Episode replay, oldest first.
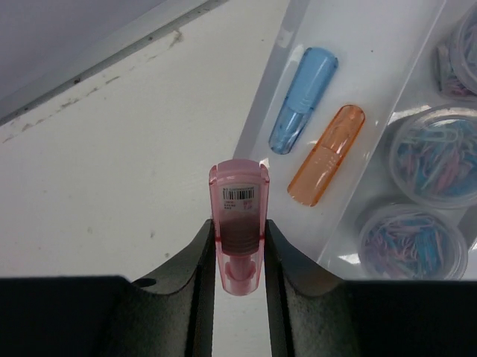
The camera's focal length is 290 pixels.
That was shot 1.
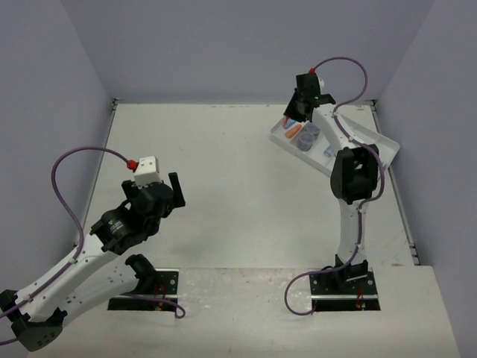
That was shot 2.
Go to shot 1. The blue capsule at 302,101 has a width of 2.5 cm.
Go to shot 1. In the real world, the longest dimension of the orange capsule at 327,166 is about 8.5 cm.
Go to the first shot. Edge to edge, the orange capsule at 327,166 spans 2.4 cm.
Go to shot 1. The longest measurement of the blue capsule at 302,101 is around 8.5 cm.
